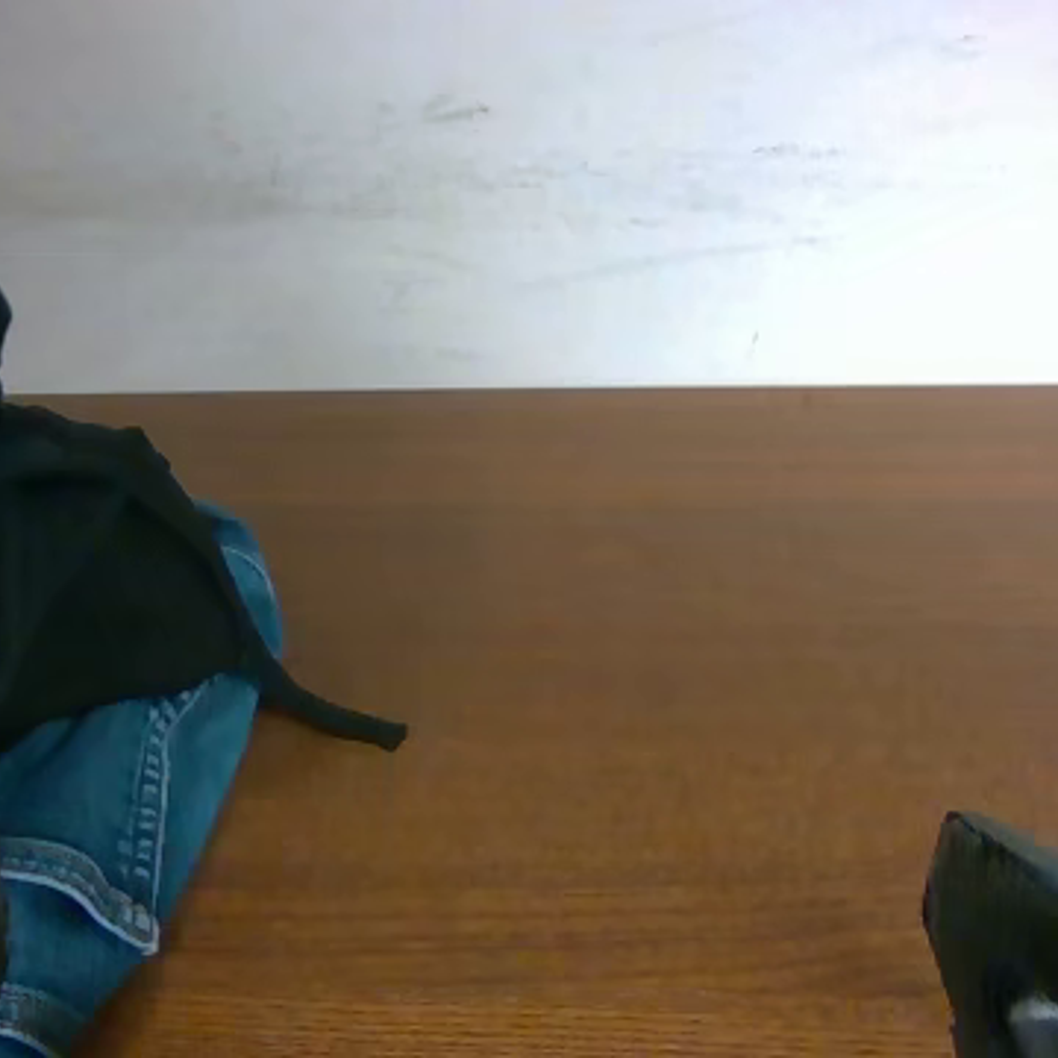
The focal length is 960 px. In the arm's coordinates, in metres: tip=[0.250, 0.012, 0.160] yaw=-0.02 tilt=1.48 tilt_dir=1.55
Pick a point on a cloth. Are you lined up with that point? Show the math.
Cloth: pixel (95, 803)
Spot straight below the gripper: below the picture
Gap right in the picture ~ -0.120 m
Gap up in the picture ~ 0.142 m
Picture right, in the arm's axes = (cos(yaw), sin(yaw)) = (cos(-0.02), sin(-0.02)) = (1.000, -0.020)
Picture up, in the arm's axes = (-sin(yaw), cos(yaw)) = (0.020, 1.000)
Move = gap right * picture right + gap up * picture up = -0.120 * (1.000, -0.020) + 0.142 * (0.020, 1.000) = (-0.117, 0.144) m
Target = tip + move = (0.250, 0.012) + (-0.117, 0.144) = (0.133, 0.156) m
Distance to move = sqrt((-0.117)**2 + 0.144**2) = 0.186 m
Lined up (within 0.02 m)? 0.186 >= 0.02, so no
